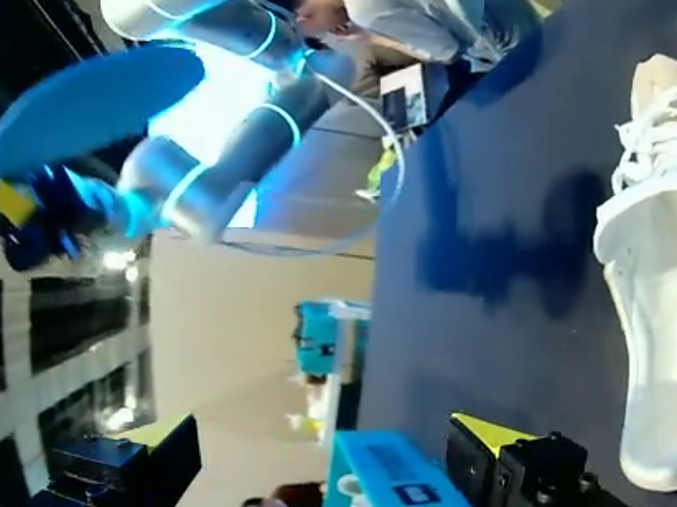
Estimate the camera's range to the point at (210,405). The camera sees the point at (210,405) at a depth of 2.315 m.
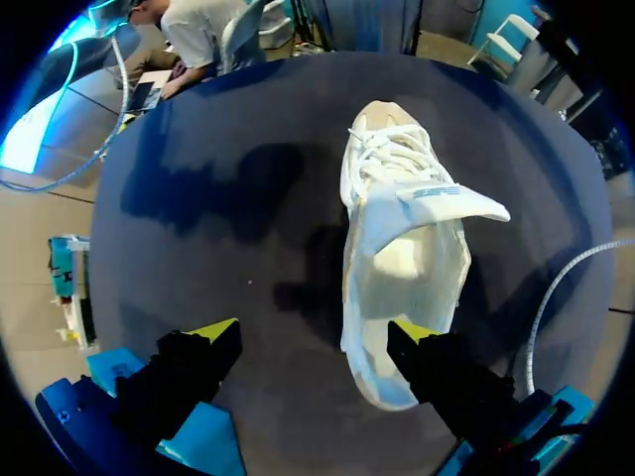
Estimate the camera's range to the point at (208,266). The camera sees the point at (208,266) at a depth of 0.266 m.
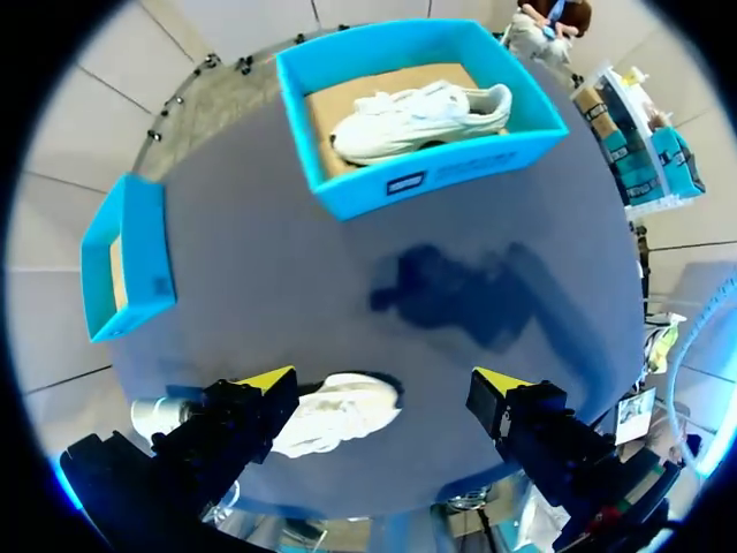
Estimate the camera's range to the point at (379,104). The camera sees the point at (379,104) at a depth of 0.277 m.
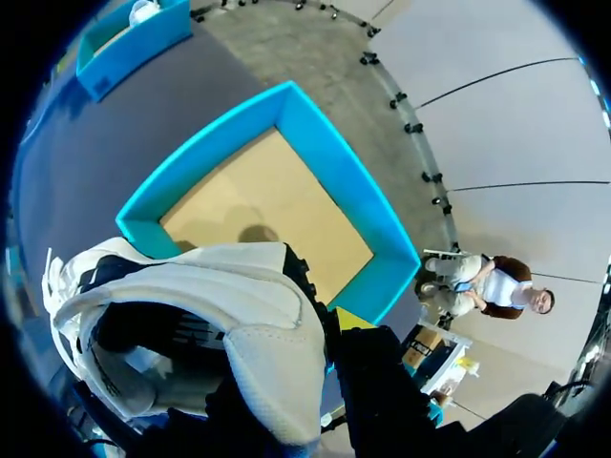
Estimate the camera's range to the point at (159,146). The camera sees the point at (159,146) at a depth of 0.267 m.
